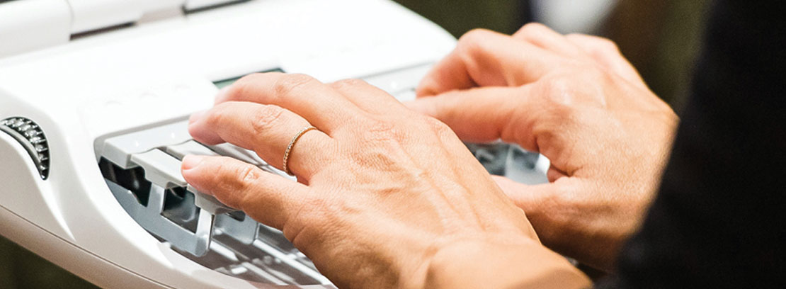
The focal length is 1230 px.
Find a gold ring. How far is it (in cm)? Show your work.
Location: (293, 144)
Edge pixels: (284, 171), (306, 127)
Size in the image = √((306 − 284)² + (171 − 127)²) = 49 px
Real size ≈ 1.8 cm
Depth = focal length × real size ÷ size in the image = 1230 × 1.8 ÷ 49 = 45.2 cm
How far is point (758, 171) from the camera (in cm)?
31.6
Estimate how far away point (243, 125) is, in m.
0.451
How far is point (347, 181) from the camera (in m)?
0.433
